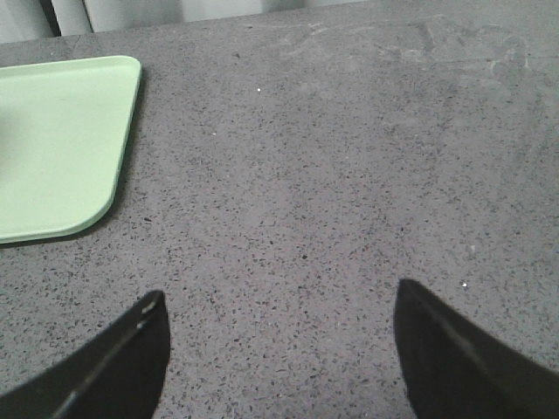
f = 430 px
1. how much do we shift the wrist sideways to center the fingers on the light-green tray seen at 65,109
Left 8.7in
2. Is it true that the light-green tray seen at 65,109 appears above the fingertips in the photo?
Yes
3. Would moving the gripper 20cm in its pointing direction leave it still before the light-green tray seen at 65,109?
Yes
